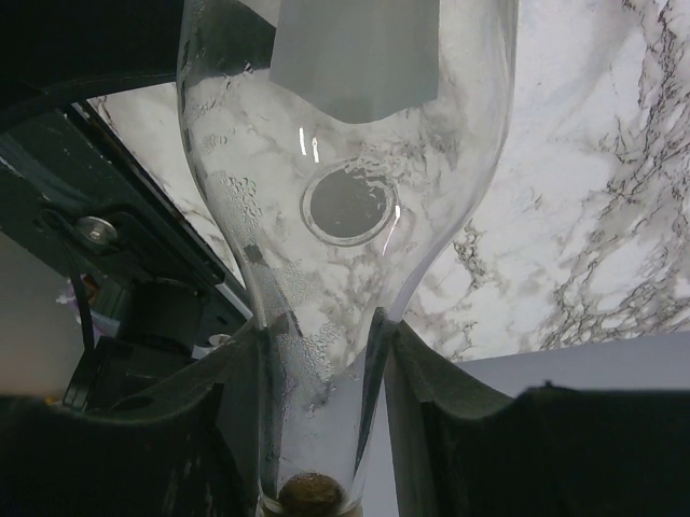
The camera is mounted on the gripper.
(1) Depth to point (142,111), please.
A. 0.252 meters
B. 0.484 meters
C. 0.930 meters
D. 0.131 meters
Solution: A. 0.252 meters
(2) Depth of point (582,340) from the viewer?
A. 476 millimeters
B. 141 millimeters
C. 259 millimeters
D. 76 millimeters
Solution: A. 476 millimeters
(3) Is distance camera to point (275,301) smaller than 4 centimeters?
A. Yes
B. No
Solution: B. No
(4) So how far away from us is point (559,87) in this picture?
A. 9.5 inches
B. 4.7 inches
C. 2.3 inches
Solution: A. 9.5 inches
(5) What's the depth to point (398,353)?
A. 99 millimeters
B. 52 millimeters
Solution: A. 99 millimeters
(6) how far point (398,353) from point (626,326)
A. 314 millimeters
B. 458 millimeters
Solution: B. 458 millimeters
